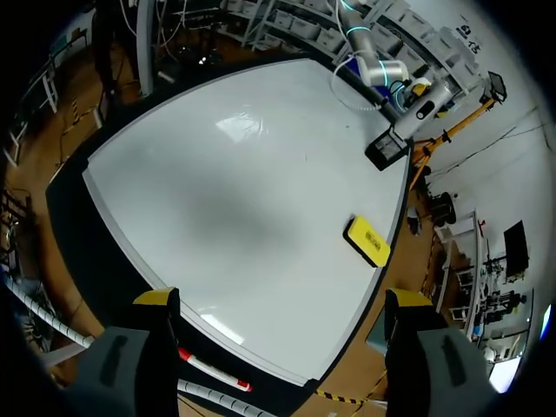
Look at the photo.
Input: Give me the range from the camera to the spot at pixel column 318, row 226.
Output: 31.3 centimeters.
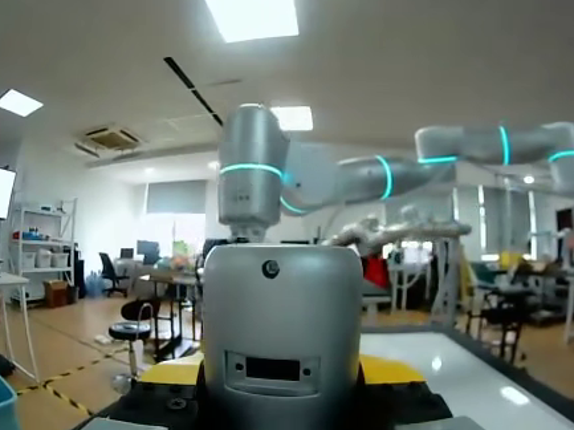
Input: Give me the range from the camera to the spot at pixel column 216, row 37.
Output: 191.0 centimeters.
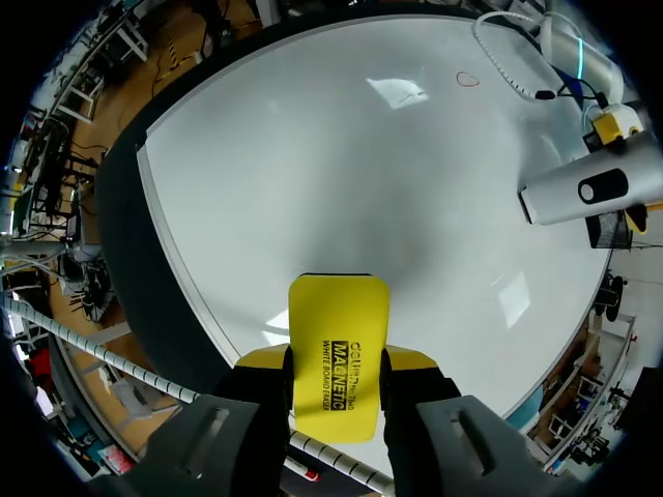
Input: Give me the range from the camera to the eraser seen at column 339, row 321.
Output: 9.4 centimeters.
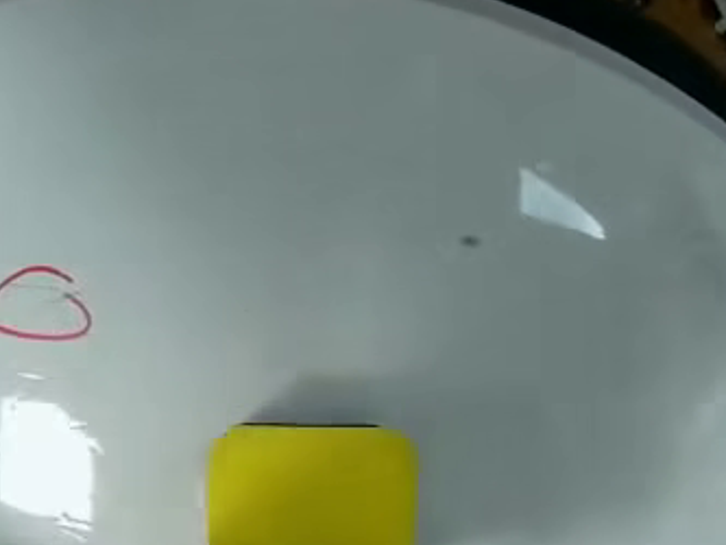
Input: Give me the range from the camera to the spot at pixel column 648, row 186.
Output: 17.3 centimeters.
